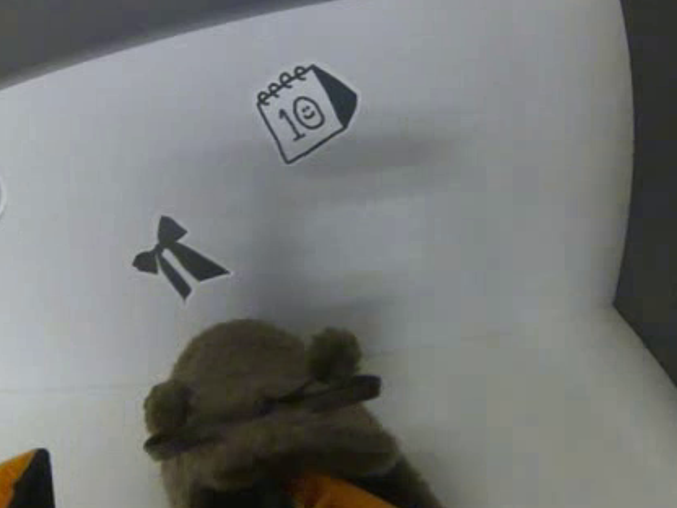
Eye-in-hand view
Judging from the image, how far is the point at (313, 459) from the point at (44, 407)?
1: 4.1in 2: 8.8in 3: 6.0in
2
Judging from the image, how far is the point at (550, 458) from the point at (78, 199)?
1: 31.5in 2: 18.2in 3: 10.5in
3
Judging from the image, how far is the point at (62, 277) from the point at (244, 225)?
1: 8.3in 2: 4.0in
2
